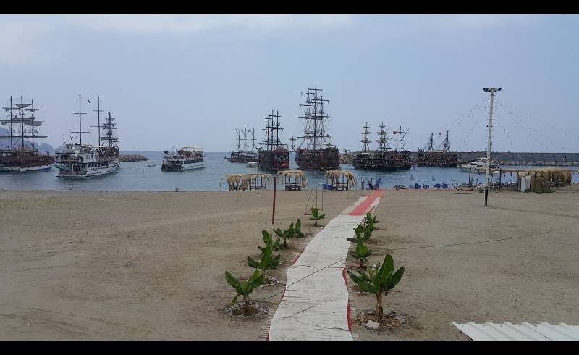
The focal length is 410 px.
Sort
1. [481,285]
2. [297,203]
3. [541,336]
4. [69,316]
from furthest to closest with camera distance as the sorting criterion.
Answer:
[297,203] > [481,285] > [69,316] > [541,336]

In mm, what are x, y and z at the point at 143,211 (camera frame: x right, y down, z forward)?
(-8504, 2005, 24109)

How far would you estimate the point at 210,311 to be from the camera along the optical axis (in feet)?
25.4

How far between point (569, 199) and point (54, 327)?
111 feet

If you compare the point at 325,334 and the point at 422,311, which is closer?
the point at 325,334

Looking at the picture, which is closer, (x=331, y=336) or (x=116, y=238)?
(x=331, y=336)

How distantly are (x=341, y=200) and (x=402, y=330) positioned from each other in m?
23.5

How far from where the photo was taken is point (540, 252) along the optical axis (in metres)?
13.3

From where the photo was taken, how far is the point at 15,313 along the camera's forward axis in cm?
746

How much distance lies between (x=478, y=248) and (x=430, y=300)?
6504mm

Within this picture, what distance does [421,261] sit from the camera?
39.5 ft

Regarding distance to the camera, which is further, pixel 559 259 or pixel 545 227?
pixel 545 227

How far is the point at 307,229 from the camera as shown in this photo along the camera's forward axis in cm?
1703

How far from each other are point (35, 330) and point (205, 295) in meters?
3.08

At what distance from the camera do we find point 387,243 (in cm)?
1466

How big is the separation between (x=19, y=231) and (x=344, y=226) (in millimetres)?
13172

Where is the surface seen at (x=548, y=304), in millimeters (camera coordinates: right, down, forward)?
(5212, 2551, 8305)

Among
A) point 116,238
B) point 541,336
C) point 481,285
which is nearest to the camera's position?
point 541,336

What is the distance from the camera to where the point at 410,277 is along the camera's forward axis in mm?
10352

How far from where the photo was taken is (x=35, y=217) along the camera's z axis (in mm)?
20719

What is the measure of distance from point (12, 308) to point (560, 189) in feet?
146

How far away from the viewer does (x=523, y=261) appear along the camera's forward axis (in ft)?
39.9

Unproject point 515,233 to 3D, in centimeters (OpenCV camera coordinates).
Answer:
(914, 227, 1670)
